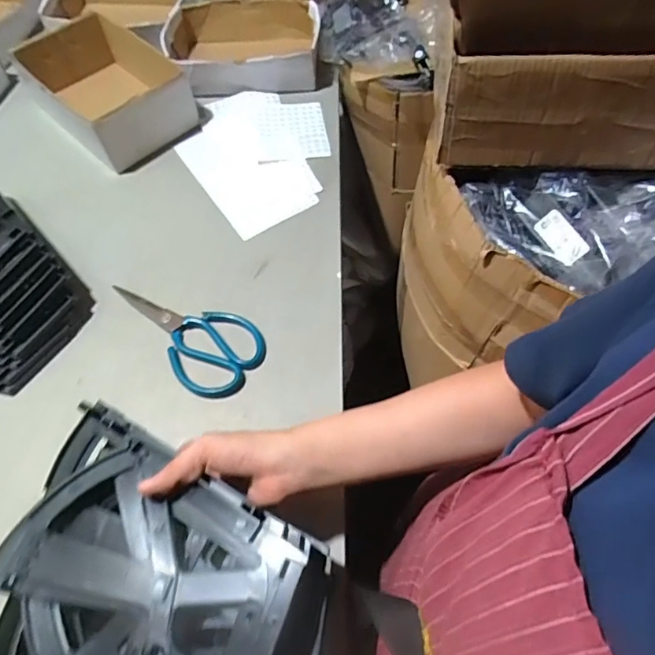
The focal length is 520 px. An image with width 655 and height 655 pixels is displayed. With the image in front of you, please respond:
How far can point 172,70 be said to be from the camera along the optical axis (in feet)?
2.68

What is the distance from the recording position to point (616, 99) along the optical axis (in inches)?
19.53

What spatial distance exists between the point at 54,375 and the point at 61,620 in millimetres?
290

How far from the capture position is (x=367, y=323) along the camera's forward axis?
48.93 inches

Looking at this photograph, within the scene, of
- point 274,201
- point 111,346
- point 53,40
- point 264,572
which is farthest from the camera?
point 53,40

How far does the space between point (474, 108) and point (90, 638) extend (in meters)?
0.59

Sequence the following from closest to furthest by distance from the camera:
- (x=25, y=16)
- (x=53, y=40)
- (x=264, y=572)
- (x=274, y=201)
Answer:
(x=264, y=572) < (x=274, y=201) < (x=53, y=40) < (x=25, y=16)

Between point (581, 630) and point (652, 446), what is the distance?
0.07m

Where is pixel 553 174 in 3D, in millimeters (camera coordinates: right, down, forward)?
(250, -170, 571)

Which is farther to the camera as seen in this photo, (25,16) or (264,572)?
(25,16)

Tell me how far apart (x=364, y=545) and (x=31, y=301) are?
490 millimetres

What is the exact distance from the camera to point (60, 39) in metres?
0.87

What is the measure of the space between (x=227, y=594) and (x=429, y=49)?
775 mm

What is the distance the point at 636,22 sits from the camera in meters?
0.47

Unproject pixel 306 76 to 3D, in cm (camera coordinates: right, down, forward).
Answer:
(-3.5, -41.5, 85.3)

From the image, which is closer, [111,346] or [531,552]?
[531,552]

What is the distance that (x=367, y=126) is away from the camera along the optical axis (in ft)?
2.89

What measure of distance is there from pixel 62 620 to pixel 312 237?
1.624 feet

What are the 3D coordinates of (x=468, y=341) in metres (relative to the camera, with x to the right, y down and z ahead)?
(0.172, 0.017, 0.629)

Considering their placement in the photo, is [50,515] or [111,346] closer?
[50,515]

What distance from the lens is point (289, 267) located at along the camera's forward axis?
2.211ft

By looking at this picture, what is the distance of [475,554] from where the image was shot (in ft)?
0.82

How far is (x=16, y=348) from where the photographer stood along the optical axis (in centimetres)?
59.9
